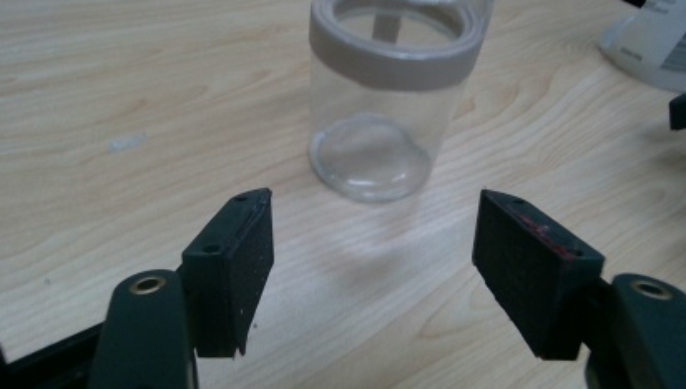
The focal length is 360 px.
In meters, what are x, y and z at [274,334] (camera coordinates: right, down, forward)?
(-0.030, 0.062, 0.159)

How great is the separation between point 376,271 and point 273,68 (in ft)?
0.62

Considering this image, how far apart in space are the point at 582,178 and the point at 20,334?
0.32 meters

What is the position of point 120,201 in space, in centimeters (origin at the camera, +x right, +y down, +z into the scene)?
(-12.2, 0.4, 19.6)

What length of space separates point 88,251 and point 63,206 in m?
0.04

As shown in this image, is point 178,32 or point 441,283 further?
point 178,32

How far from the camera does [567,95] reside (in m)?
0.30

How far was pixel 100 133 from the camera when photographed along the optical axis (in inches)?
8.90

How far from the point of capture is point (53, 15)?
1.008ft

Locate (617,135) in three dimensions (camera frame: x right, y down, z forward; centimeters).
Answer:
(20.8, -4.5, 27.2)

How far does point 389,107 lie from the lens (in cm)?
16.3

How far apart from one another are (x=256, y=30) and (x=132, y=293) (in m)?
0.31

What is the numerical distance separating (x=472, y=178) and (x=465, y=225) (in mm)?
38

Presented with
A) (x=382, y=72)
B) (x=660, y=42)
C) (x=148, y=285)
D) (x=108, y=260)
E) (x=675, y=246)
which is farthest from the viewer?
(x=660, y=42)

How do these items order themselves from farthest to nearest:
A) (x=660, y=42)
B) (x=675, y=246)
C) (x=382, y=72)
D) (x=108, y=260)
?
1. (x=660, y=42)
2. (x=675, y=246)
3. (x=108, y=260)
4. (x=382, y=72)

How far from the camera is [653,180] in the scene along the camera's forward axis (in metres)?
0.24

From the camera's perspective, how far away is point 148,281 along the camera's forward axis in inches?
2.70

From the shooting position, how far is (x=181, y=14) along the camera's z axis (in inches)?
12.99

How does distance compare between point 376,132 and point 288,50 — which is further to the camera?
point 288,50

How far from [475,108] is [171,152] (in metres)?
0.22

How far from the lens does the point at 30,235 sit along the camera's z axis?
178 millimetres

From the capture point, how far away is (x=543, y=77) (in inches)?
12.43

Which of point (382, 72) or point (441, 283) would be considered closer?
point (382, 72)
